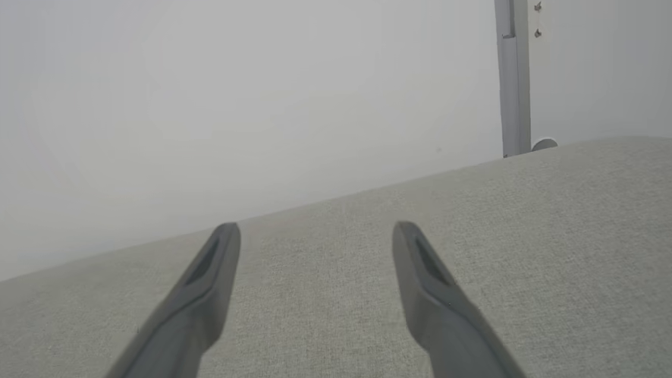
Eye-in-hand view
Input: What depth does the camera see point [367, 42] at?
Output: 21.3 inches
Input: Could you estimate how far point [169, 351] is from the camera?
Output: 2.9 inches
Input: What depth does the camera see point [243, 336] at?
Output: 11.9 inches
